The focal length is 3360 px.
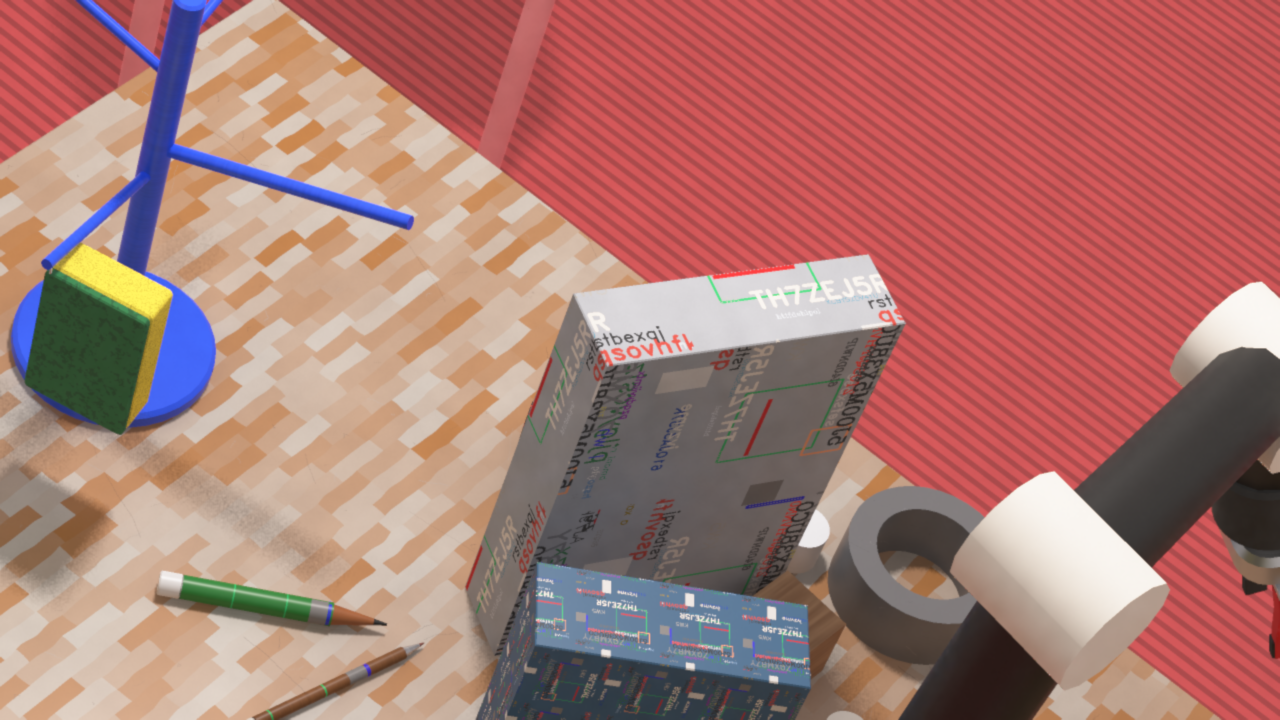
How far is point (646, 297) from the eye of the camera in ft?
6.59

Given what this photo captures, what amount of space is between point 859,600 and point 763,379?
0.27 meters

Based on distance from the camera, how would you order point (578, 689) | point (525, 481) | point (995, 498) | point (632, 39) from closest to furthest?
point (578, 689) < point (525, 481) < point (995, 498) < point (632, 39)

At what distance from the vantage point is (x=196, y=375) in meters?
2.25

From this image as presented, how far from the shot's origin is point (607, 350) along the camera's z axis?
1.97 m

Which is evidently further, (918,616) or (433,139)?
(433,139)

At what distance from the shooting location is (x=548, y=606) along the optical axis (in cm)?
194.3

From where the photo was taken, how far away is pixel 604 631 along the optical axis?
1.94m

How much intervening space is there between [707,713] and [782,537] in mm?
250

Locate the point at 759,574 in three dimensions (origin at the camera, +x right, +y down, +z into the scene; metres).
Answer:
(0.079, 0.142, 2.227)

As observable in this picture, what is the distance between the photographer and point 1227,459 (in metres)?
1.78

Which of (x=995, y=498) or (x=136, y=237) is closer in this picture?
(x=136, y=237)

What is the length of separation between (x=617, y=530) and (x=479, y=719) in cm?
14.9

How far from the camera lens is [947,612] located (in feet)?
7.35

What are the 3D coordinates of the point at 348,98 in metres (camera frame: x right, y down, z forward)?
(-0.215, -0.193, 2.476)

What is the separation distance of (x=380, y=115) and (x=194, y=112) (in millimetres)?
139

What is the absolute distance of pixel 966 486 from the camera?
3498 millimetres
